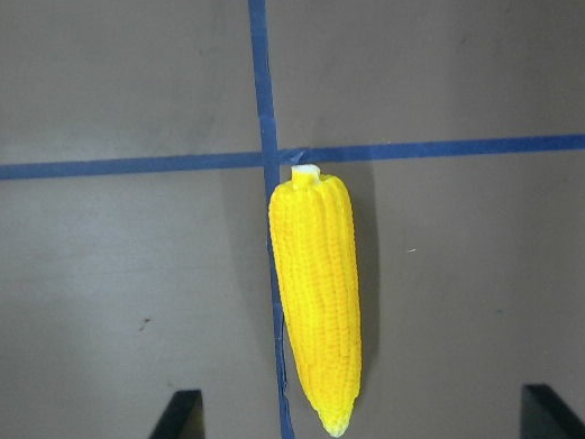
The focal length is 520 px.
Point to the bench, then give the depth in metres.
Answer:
(464,53), 0.310 metres

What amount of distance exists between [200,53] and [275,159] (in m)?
0.079

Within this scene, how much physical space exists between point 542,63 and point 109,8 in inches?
10.42

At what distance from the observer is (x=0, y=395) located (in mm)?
391

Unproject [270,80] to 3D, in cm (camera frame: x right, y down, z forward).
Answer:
(-1.4, -8.6, 32.0)

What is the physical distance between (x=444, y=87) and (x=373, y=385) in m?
0.215

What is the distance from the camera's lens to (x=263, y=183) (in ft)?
1.110

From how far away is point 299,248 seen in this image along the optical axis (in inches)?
11.85

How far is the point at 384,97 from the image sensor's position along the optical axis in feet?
1.047

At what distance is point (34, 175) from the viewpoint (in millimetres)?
343

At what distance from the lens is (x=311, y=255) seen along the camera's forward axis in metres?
0.301

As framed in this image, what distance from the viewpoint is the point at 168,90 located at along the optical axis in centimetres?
32.4

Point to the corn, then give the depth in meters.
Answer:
[319, 301], 0.310 meters

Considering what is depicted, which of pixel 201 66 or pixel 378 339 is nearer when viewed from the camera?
pixel 201 66

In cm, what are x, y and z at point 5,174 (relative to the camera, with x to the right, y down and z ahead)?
(-18.4, -2.9, 34.3)

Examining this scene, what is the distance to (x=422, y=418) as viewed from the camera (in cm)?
38.2

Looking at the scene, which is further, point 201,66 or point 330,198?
point 201,66

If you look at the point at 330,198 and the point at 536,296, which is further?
the point at 536,296

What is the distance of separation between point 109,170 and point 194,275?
0.290ft
